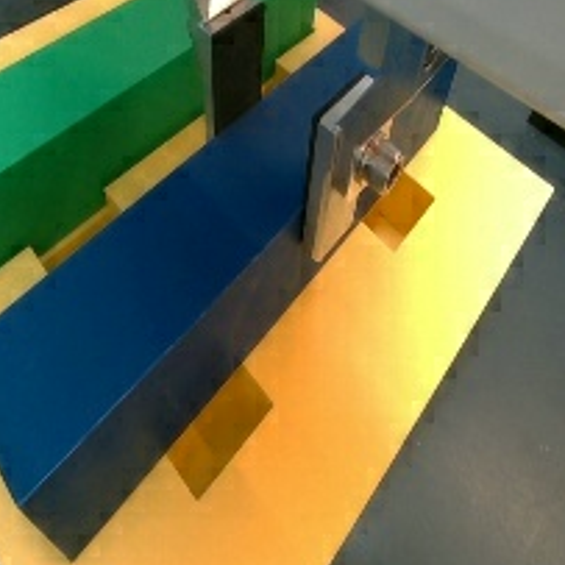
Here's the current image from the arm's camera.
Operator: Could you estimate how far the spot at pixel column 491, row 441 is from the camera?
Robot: Approximately 205mm.
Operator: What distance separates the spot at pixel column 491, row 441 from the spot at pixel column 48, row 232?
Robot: The distance is about 201mm.
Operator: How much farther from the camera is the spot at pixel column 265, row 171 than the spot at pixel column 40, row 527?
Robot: It's 44mm farther away.
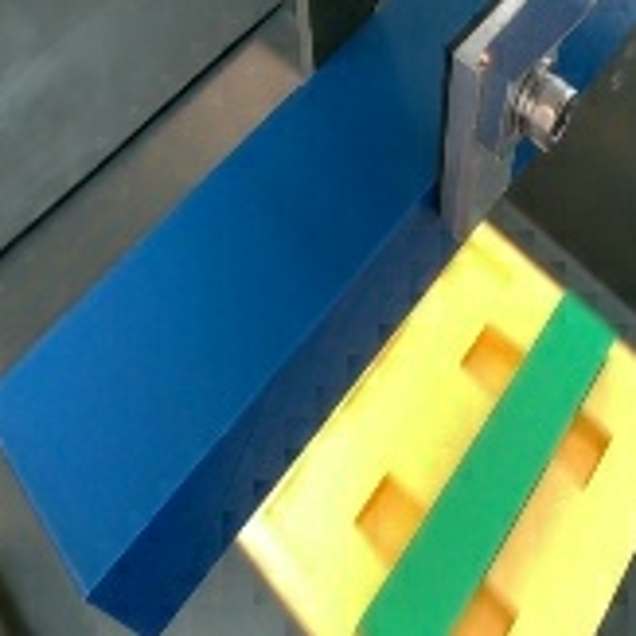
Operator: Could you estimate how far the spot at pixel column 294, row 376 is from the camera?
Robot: Approximately 126mm.
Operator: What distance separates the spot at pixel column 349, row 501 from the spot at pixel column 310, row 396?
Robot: The distance is about 242mm.
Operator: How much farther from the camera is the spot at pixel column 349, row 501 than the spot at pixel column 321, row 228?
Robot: It's 233mm farther away.
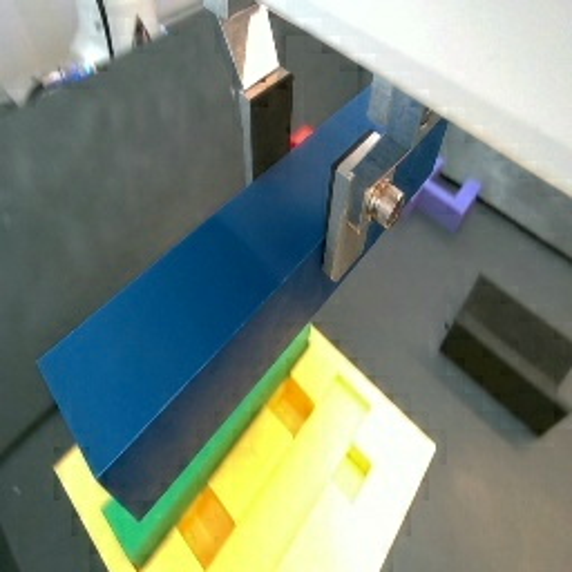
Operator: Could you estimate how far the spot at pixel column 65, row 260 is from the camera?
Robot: Approximately 362mm.
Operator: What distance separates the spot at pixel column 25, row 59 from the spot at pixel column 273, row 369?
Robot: The distance is about 804mm.
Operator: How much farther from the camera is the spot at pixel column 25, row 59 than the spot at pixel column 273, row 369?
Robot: It's 433mm farther away.
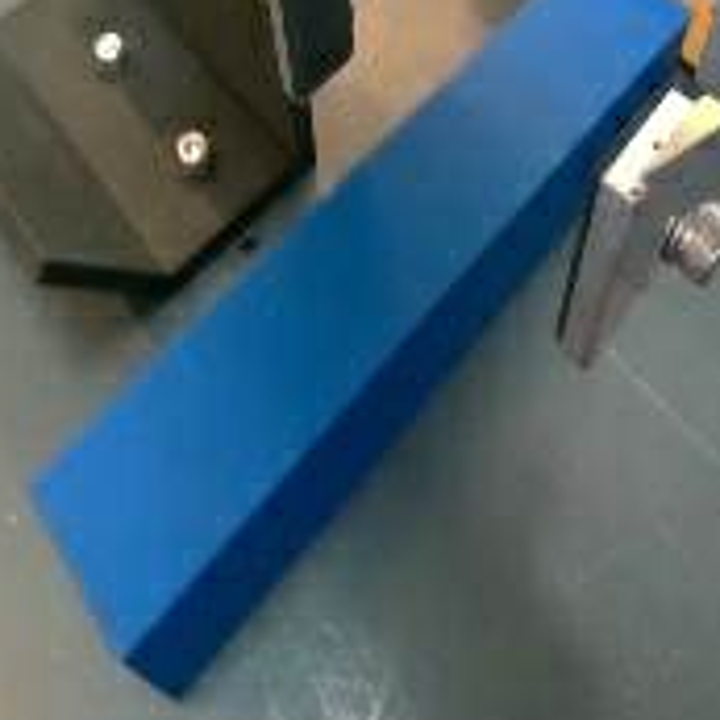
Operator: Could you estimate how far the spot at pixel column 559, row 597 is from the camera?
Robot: Approximately 160mm.
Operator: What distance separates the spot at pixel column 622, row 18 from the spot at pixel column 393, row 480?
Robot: The distance is about 122mm.
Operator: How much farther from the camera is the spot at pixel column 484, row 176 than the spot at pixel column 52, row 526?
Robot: It's 29mm farther away.
